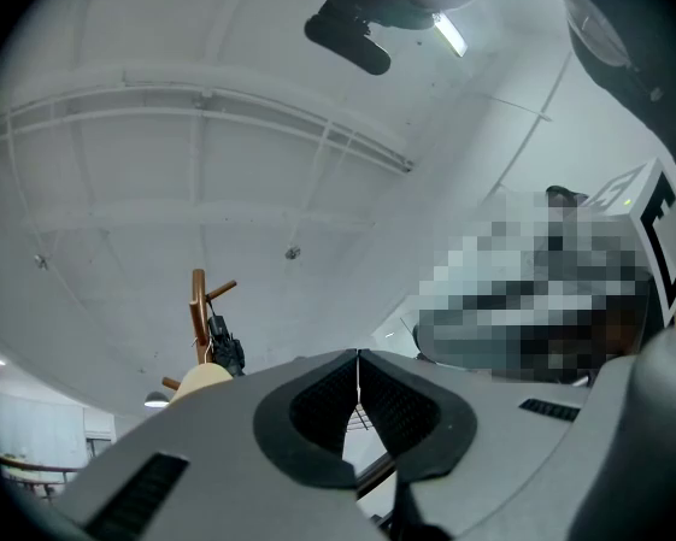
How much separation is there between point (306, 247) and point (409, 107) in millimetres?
2604

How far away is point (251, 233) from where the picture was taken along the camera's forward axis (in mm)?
2469

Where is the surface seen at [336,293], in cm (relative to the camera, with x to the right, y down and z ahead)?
(-3.2, 53.8, 424.8)

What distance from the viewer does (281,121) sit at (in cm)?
144.3

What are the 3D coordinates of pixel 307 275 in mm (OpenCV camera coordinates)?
(-610, 100, 3674)

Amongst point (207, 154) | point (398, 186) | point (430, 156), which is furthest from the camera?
point (398, 186)

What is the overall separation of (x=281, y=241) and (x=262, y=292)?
4.094ft

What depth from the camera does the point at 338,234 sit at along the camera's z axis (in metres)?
3.178

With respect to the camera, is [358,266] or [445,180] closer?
[445,180]

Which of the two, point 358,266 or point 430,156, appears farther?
point 358,266

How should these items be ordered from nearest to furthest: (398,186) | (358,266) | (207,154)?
1. (207,154)
2. (398,186)
3. (358,266)

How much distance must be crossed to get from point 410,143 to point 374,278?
2.334 meters

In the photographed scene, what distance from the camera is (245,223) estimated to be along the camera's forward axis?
89.14 inches

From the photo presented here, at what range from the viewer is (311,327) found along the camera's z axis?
5.356 metres

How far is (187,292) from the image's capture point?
8.748 feet

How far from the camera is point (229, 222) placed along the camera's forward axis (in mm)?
2156

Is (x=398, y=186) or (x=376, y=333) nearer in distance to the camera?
(x=398, y=186)

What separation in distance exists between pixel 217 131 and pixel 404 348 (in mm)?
5563

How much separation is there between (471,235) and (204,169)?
12.842 ft

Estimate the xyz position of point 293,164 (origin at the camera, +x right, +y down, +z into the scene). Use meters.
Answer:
(-0.556, -1.264, 1.973)

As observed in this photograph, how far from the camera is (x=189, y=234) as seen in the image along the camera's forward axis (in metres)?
2.050

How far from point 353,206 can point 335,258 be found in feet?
3.890

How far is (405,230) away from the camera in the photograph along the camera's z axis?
2667 millimetres
